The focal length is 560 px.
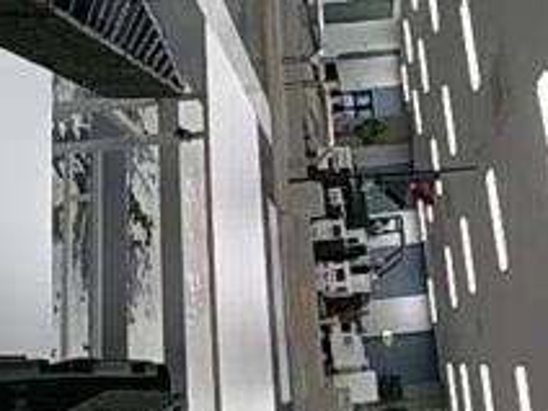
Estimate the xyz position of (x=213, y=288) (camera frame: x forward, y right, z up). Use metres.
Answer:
(1.319, -0.132, -0.190)

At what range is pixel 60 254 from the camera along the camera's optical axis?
2121 millimetres

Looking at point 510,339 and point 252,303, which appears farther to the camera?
point 510,339

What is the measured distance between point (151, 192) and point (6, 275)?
247.4 cm

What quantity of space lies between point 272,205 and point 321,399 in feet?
7.570

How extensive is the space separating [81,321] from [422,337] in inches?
346.55

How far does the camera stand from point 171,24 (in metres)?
3.711

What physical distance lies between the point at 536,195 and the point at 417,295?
224.82 inches

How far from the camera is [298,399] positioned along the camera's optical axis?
21.199 feet

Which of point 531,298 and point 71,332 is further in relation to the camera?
point 531,298

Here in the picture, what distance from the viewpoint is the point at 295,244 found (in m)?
7.166

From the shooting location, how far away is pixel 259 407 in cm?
158.1

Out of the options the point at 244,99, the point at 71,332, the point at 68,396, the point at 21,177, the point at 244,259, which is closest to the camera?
the point at 68,396

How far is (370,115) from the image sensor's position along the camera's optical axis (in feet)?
30.166

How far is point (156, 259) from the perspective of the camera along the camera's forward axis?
117.45 inches

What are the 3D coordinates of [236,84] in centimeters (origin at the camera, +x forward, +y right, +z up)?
(177.3, -10.3, 36.5)

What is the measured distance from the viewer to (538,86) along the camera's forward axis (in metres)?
4.456
